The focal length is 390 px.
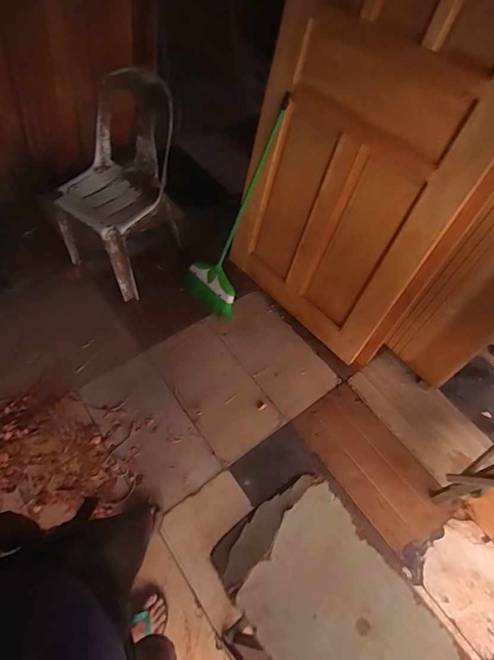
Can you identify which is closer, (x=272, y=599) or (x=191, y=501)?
(x=272, y=599)

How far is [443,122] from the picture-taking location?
1064 mm

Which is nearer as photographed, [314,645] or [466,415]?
[314,645]

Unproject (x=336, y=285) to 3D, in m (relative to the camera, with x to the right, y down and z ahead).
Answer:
(0.359, -0.177, 1.553)

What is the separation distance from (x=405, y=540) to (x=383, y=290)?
868 millimetres

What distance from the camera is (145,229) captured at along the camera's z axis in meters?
1.97

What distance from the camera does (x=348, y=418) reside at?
61.50 inches

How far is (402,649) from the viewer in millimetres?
481

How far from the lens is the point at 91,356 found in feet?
5.16

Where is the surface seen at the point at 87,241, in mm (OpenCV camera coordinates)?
(-666, -371, 1624)

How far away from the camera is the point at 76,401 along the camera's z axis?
1.48m

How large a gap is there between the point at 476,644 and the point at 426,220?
1315mm

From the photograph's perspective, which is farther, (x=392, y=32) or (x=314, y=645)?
(x=392, y=32)

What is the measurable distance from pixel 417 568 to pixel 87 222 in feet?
5.52

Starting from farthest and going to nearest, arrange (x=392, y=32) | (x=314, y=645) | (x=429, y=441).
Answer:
(x=429, y=441) → (x=392, y=32) → (x=314, y=645)

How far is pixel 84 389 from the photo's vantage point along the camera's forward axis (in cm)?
150.5

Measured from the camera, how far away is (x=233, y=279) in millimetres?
1873

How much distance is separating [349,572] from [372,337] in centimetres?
112.0

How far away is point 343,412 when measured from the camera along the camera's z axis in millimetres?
1571

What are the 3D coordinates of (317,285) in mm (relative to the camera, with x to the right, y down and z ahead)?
(294, -185, 1622)

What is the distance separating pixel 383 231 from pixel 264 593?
1166 millimetres

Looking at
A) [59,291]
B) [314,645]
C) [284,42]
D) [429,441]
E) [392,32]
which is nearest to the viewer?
[314,645]

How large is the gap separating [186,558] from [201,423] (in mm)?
454
